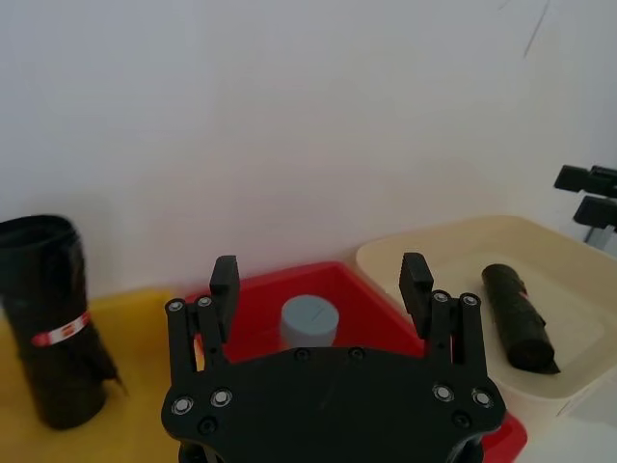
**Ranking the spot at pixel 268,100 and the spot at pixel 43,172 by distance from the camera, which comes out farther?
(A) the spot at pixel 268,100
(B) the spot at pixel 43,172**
(A)

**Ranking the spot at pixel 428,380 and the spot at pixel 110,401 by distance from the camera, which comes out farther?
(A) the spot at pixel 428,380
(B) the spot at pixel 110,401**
(B)

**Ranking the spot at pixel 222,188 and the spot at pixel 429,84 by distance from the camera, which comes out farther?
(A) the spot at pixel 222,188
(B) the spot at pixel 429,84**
(B)

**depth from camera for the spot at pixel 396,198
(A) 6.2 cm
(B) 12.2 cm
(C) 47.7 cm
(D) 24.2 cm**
(C)

